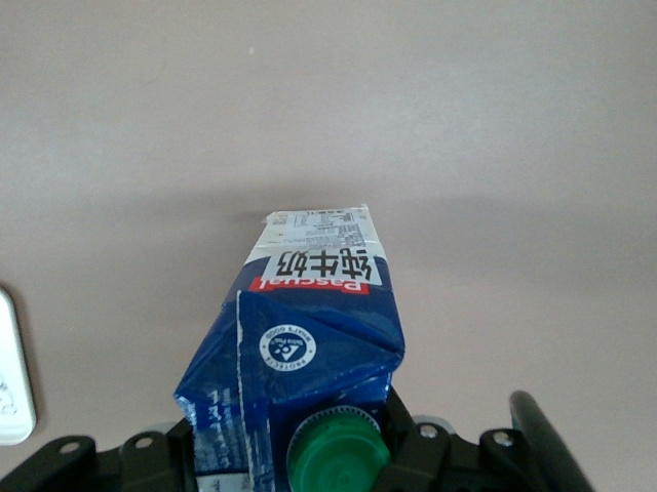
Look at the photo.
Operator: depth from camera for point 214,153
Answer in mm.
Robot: 441mm.
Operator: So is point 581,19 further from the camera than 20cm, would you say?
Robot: Yes.
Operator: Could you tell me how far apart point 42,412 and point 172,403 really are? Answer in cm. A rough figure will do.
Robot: 18cm.
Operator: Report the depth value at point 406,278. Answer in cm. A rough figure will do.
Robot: 46cm.
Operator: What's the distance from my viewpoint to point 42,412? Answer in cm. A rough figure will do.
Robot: 52cm.
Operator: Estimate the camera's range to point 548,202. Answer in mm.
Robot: 434mm.
